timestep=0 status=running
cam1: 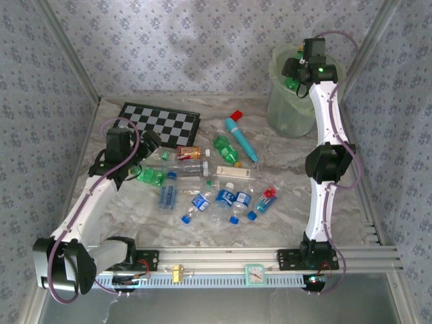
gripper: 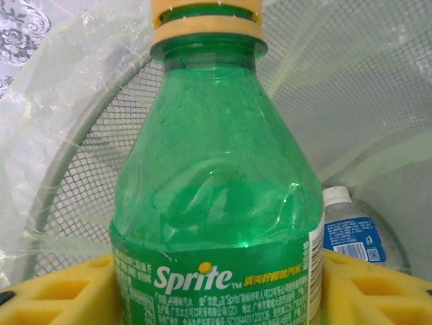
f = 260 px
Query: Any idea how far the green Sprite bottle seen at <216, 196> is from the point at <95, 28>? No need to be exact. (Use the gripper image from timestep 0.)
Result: 5 inches
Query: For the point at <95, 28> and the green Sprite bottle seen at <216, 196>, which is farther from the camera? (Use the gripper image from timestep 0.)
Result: the point at <95, 28>
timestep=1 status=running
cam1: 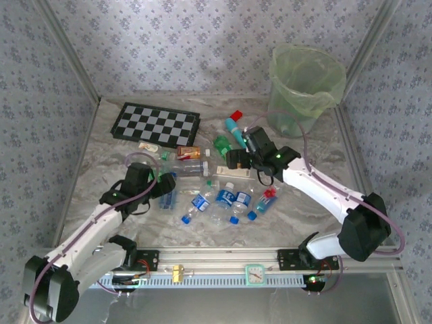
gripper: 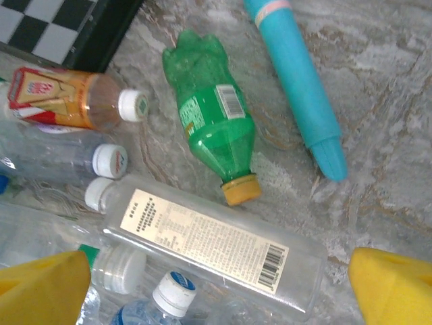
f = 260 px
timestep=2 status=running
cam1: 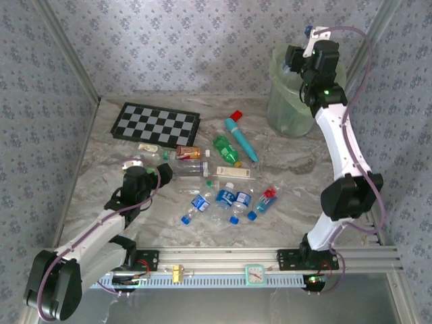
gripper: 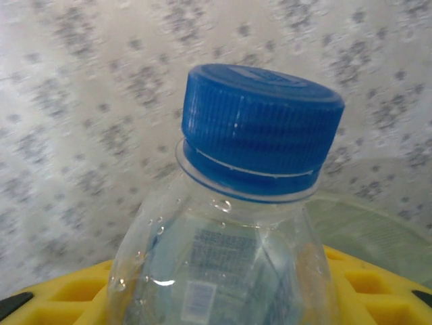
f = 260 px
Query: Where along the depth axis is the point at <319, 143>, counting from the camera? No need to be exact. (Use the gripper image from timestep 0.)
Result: 10 inches
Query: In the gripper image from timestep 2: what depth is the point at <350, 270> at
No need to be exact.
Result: 3 inches
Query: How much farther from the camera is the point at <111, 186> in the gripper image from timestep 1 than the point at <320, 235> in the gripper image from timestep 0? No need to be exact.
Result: 7 inches
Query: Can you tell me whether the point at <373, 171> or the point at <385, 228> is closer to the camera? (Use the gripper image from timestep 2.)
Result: the point at <385, 228>
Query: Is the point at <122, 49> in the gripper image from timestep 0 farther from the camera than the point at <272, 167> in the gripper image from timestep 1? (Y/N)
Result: N
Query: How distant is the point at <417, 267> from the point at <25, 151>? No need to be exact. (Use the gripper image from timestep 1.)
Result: 11 inches
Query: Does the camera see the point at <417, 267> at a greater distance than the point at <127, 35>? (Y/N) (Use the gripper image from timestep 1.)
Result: N
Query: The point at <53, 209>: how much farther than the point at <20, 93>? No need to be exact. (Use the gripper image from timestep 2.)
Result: 4 inches
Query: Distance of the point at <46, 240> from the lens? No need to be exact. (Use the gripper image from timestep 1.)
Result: 11 inches
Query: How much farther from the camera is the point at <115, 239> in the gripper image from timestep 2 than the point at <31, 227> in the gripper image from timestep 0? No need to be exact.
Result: 13 inches
